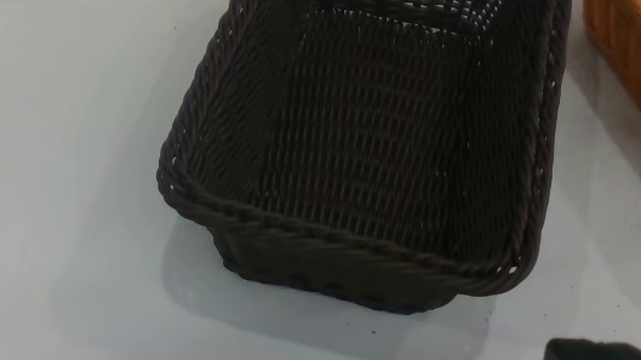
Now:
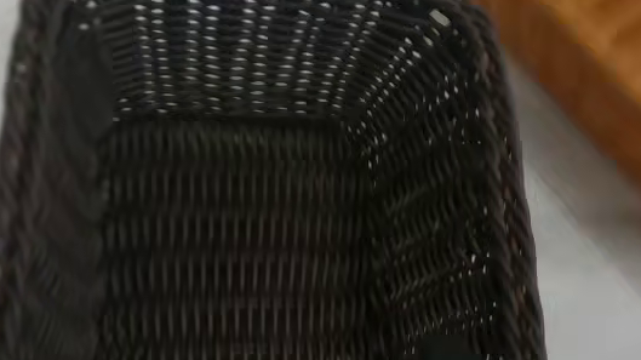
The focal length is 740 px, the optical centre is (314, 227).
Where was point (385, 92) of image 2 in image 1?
[495, 9]
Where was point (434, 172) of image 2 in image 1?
[514, 41]
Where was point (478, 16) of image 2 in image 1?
out of view
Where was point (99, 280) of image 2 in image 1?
[286, 86]
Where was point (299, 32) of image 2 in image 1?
out of view
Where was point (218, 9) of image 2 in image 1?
out of view
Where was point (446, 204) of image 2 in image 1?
[516, 51]
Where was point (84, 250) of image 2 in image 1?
[282, 57]
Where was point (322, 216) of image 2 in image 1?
[437, 81]
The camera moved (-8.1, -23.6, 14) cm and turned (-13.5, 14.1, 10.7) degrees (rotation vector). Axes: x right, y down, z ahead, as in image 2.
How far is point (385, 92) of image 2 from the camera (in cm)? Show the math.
Same point in image 1: (495, 9)
Lens distortion: small
Corrected for the turn = (495, 9) rotated by (13.5, -14.1, -10.7) degrees = (255, -207)
Parallax in y = -207 - 92 = -299 px
Pixels from centre = -207 - 227 = -434 px
Depth = (focal length * move down - pixels from centre * move ahead) / parallax = (740 * (-23.6) - (-434) * 14) / (-299) = (-17464 - (-6076)) / (-299) = -11388 / (-299) = 38.1 cm
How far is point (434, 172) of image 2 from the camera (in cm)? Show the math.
Same point in image 1: (514, 41)
Lens distortion: small
Corrected for the turn = (514, 41) rotated by (13.5, -14.1, -10.7) degrees = (280, -171)
Parallax in y = -171 - 172 = -343 px
Pixels from centre = -171 - 227 = -398 px
Depth = (focal length * move down - pixels from centre * move ahead) / parallax = (740 * (-23.6) - (-398) * 14) / (-343) = (-17464 - (-5572)) / (-343) = -11892 / (-343) = 34.7 cm
